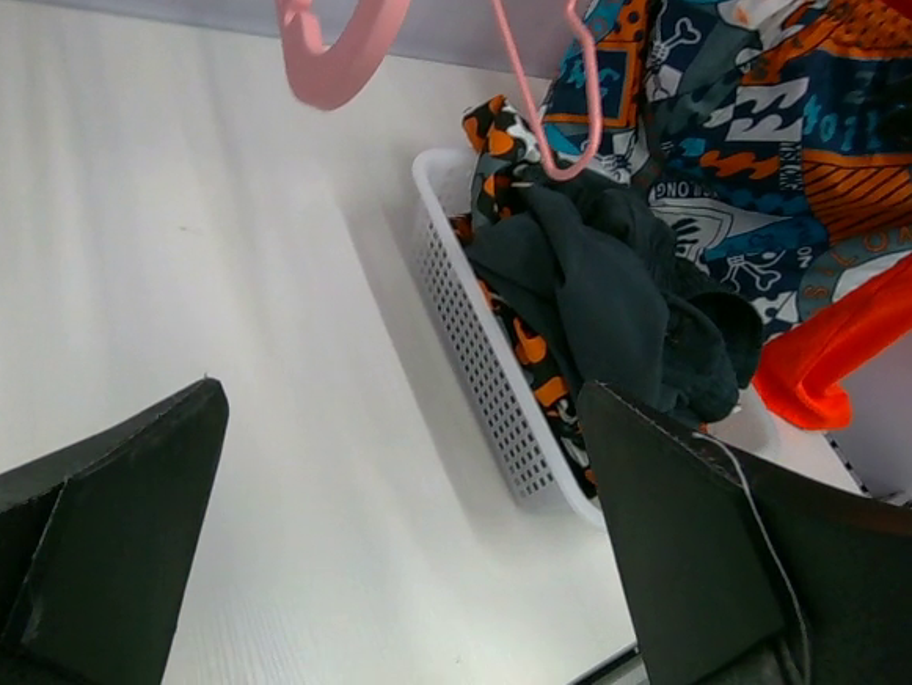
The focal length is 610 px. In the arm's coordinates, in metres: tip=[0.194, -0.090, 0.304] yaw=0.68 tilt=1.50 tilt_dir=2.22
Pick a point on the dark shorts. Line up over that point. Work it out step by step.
Dark shorts: at (614, 286)
Where the gripper would land: (200, 604)
Error right in the picture ≈ 0.199 m
Error up in the picture ≈ 0.178 m
Picture right, in the arm's axes = (cos(yaw), sin(yaw)) = (cos(0.68), sin(0.68)) = (0.778, 0.629)
Picture up, in the arm's axes = (-sin(yaw), cos(yaw)) = (-0.629, 0.778)
Move = error right × picture right + error up × picture up = 0.199 × (0.778, 0.629) + 0.178 × (-0.629, 0.778) = (0.043, 0.264) m
Goal = tip + move = (0.194, -0.090) + (0.043, 0.264) = (0.237, 0.174) m
Distance to move = √(0.043² + 0.264²) = 0.267 m
Lined up before moving (within 0.02 m)? 0.267 ≥ 0.02, so no
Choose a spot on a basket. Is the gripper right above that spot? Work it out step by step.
Basket: at (481, 300)
Where the gripper would land: (200, 604)
Error right in the picture ≈ 0.142 m
Error up in the picture ≈ 0.198 m
Picture right, in the arm's axes = (cos(yaw), sin(yaw)) = (cos(0.68), sin(0.68)) = (0.778, 0.629)
Picture up, in the arm's axes = (-sin(yaw), cos(yaw)) = (-0.629, 0.778)
Move = error right × picture right + error up × picture up = 0.142 × (0.778, 0.629) + 0.198 × (-0.629, 0.778) = (-0.014, 0.243) m
Goal = tip + move = (0.194, -0.090) + (-0.014, 0.243) = (0.180, 0.153) m
Distance to move = √((-0.014)² + 0.243²) = 0.243 m
Lined up (within 0.02 m)? 0.243 ≥ 0.02, so no
